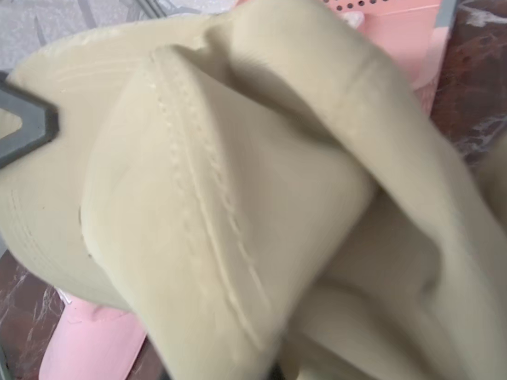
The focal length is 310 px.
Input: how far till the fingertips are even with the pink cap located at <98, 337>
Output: Ignoring sideways offset, the pink cap located at <98, 337> is ahead of the fingertips along the gripper's pointing direction by 175 mm.
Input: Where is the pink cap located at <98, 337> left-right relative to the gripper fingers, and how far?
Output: The horizontal offset in the image from the tool tip to the pink cap located at <98, 337> is 146 mm to the left.
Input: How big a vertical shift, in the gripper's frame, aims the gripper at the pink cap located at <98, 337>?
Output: In the gripper frame, the vertical correction needed to align with the pink cap located at <98, 337> is 264 mm down.
